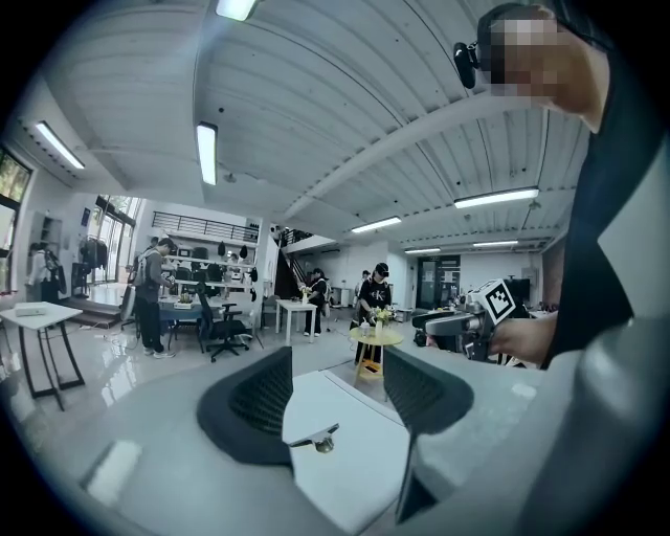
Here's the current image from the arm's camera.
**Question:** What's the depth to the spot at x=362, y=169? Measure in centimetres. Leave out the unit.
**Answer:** 179.9

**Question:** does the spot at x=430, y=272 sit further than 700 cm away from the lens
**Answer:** No

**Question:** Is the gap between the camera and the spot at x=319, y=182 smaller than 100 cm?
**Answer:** No

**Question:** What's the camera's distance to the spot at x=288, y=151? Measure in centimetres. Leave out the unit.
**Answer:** 174.3

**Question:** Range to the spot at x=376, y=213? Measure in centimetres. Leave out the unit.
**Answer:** 345.1

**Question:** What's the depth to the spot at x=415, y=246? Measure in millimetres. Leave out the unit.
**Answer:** 4912

